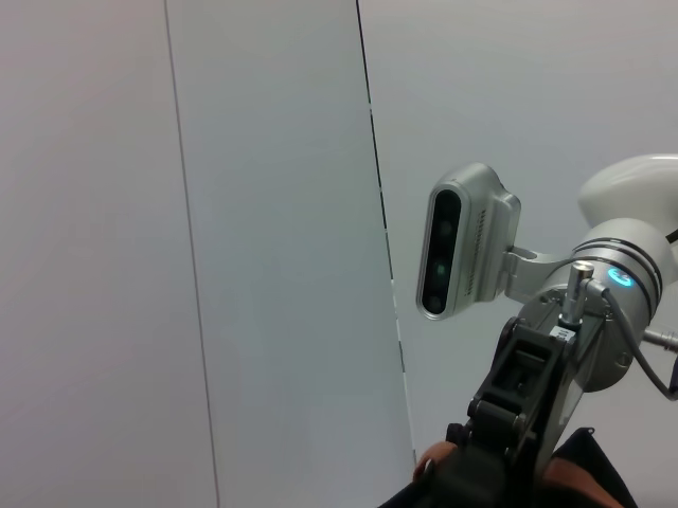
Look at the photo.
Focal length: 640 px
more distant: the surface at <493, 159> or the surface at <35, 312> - the surface at <493, 159>
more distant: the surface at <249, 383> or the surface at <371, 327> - the surface at <371, 327>
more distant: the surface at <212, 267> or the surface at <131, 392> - the surface at <212, 267>
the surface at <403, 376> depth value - 0.88 m
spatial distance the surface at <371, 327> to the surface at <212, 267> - 0.30 m
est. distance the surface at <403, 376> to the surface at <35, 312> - 0.56 m
